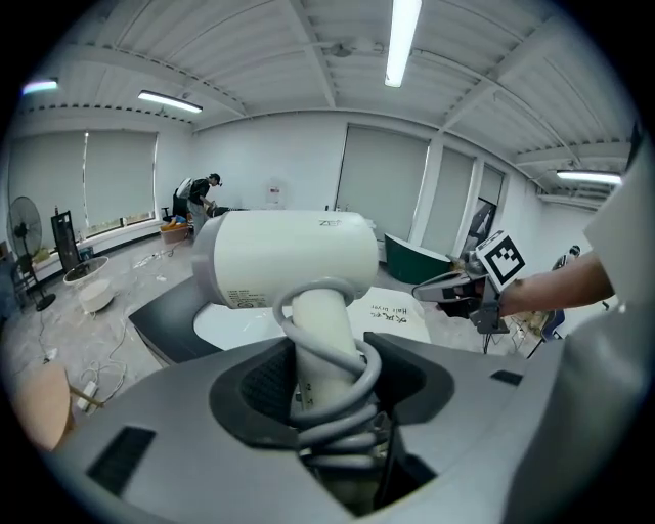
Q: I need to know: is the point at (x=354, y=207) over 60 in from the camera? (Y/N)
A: Y
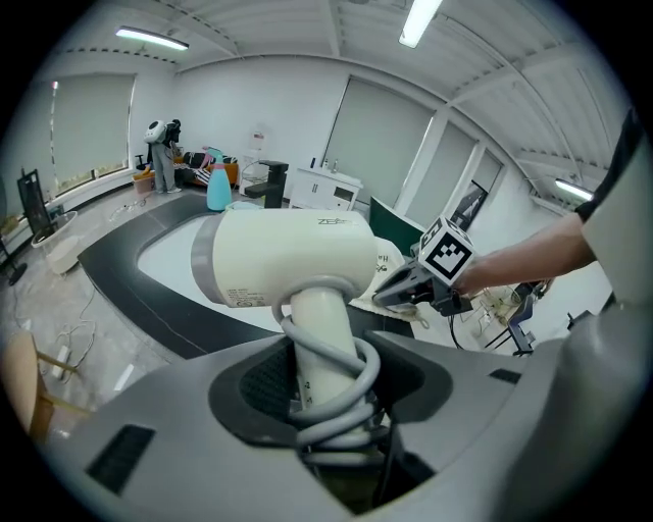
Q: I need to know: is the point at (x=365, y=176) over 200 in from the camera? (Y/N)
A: N
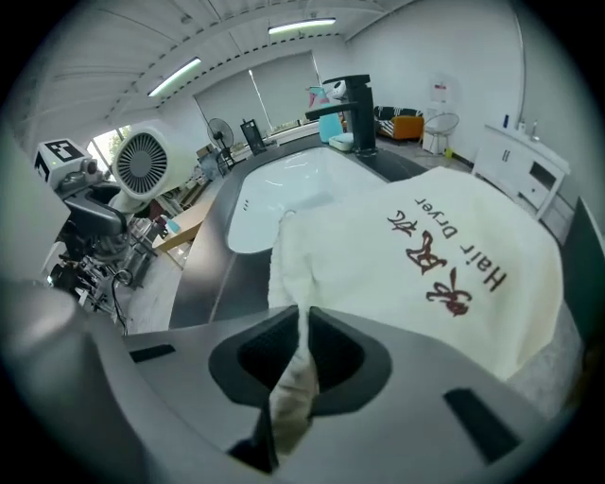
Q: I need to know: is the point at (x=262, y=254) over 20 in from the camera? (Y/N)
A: N
